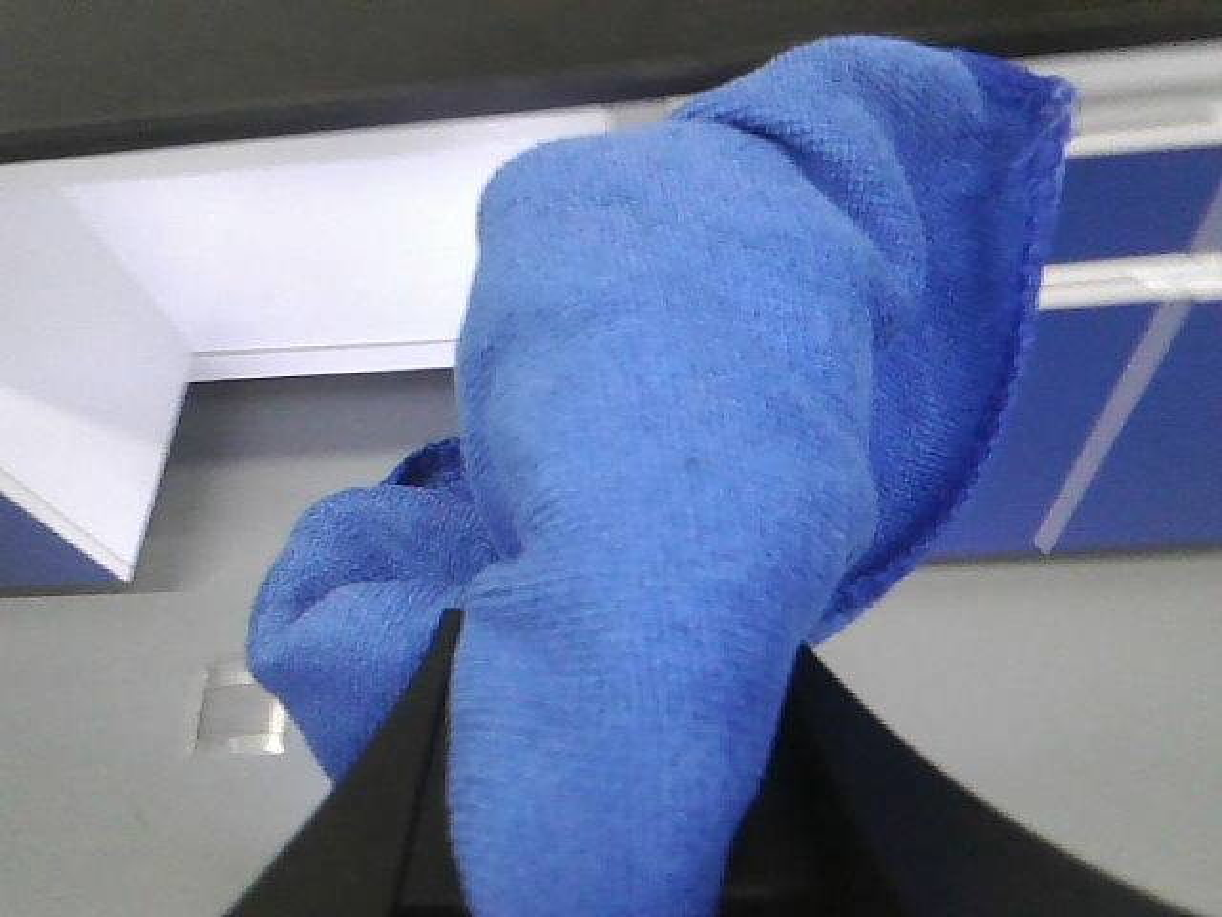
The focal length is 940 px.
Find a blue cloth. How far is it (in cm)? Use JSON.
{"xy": [745, 333], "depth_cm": 10.9}
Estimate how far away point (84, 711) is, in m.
1.195
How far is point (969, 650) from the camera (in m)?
1.130
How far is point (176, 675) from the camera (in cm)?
121.4
